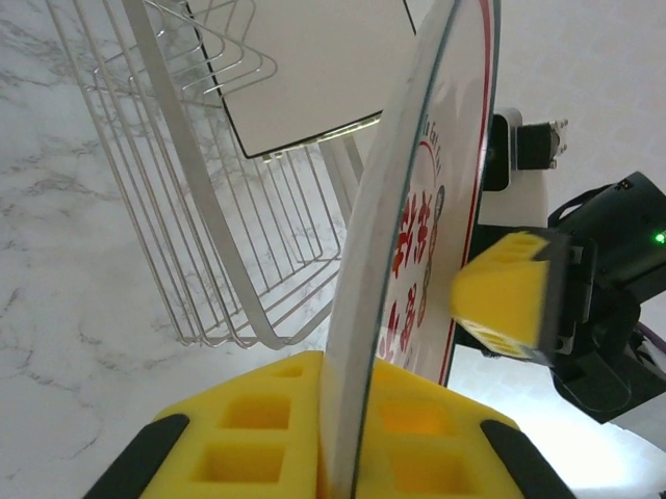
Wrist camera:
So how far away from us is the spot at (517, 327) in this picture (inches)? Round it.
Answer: 6 in
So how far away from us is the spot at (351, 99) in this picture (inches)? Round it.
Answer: 17 in
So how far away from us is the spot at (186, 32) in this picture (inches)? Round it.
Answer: 18 in
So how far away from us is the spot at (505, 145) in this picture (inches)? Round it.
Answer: 8 in
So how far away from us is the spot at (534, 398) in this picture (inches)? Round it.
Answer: 29 in
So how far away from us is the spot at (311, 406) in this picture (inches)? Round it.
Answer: 3 in
